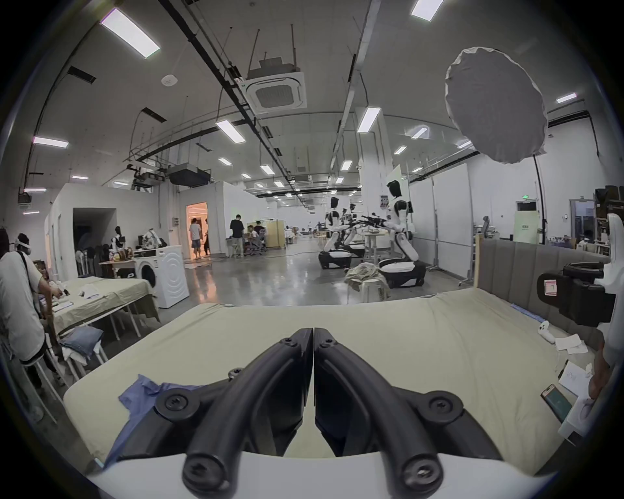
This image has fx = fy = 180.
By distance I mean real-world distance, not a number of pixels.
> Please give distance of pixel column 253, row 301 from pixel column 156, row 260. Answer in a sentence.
The distance is about 1.47 m.
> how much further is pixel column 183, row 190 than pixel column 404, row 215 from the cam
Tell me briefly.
Approximately 4.16 m.
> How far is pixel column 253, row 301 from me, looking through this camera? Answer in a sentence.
The depth is 2.44 m.
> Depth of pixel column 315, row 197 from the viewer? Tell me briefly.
Maybe 8.12 m.
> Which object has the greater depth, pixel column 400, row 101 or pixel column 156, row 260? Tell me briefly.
Pixel column 400, row 101, I'd say.
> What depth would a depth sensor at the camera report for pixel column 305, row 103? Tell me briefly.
Somewhere near 2.72 m.
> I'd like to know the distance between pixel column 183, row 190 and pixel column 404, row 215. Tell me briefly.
Just about 8.28 m.
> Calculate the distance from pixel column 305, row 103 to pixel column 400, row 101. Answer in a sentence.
It comes to 4.17 m.
